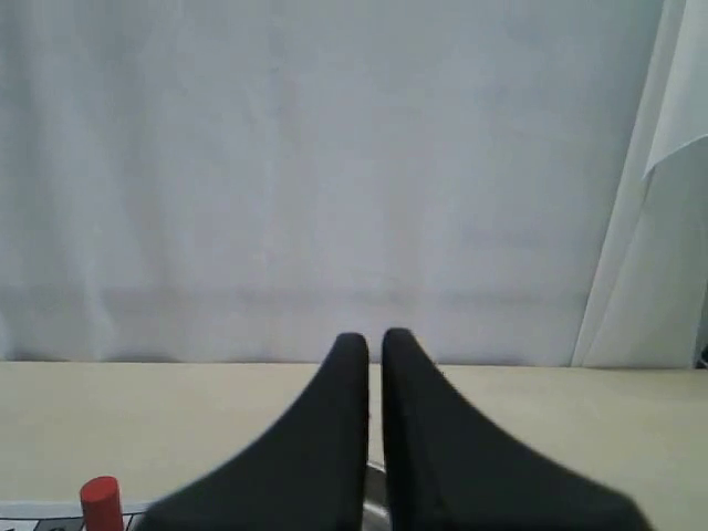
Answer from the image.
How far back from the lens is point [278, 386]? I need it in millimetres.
791
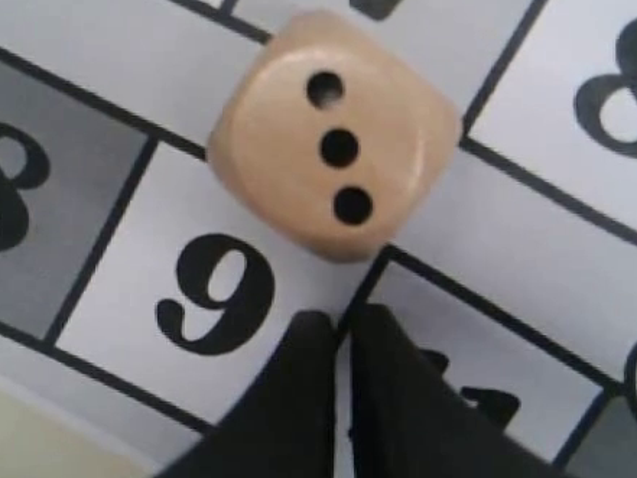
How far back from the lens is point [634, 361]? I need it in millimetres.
128
